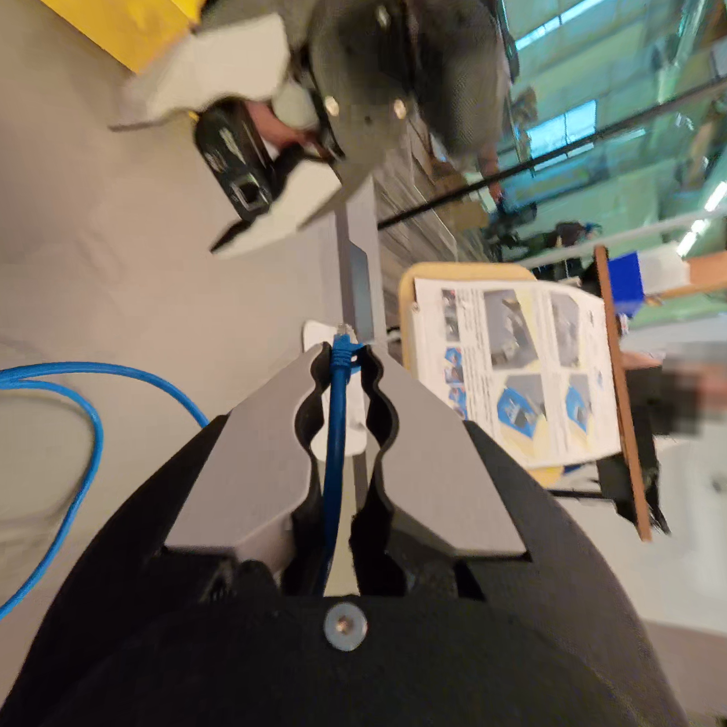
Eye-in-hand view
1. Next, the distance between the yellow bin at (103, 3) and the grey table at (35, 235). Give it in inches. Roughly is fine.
9 in
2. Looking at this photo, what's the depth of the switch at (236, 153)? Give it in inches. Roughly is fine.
7 in
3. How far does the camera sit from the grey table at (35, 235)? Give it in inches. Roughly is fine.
11 in
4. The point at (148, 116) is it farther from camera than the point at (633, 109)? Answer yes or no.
No
